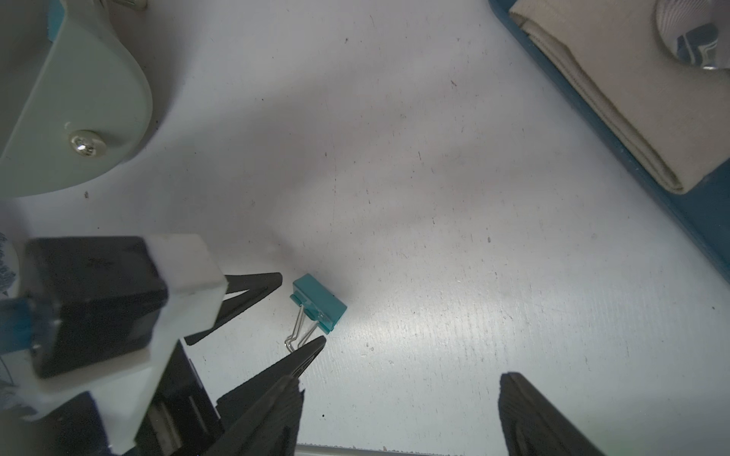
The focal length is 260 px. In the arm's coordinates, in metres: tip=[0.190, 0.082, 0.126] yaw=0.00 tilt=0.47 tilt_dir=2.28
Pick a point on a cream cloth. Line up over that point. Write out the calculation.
Cream cloth: at (660, 102)
Going straight down, the gripper lands at: (425, 288)
Gap right in the image ≈ 0.120 m
Gap up in the image ≈ 0.113 m
Image right, in the arm's axes = (cos(yaw), sin(yaw)) = (cos(0.00), sin(0.00)) = (1.000, 0.000)
Image up, in the arm's axes = (-sin(yaw), cos(yaw)) = (0.000, 1.000)
Move = gap right × image right + gap up × image up = 0.120 × (1.000, 0.000) + 0.113 × (0.000, 1.000) = (0.120, 0.113) m
Goal = tip + move = (0.190, 0.082) + (0.120, 0.113) = (0.310, 0.195) m
Length of the move = √(0.120² + 0.113²) = 0.165 m
Lined up already (within 0.02 m)? 0.165 ≥ 0.02, so no
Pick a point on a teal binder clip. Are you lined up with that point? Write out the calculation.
Teal binder clip: at (318, 303)
Going straight down, the gripper lands at: (425, 288)
Gap right in the image ≈ -0.089 m
Gap up in the image ≈ -0.018 m
Image right, in the arm's axes = (cos(yaw), sin(yaw)) = (cos(0.00), sin(0.00)) = (1.000, 0.000)
Image up, in the arm's axes = (-sin(yaw), cos(yaw)) = (0.000, 1.000)
Move = gap right × image right + gap up × image up = -0.089 × (1.000, 0.000) + (-0.018) × (0.000, 1.000) = (-0.089, -0.018) m
Goal = tip + move = (0.190, 0.082) + (-0.089, -0.018) = (0.101, 0.064) m
Length of the move = √((-0.089)² + (-0.018)²) = 0.091 m
Lined up (within 0.02 m)? 0.091 ≥ 0.02, so no
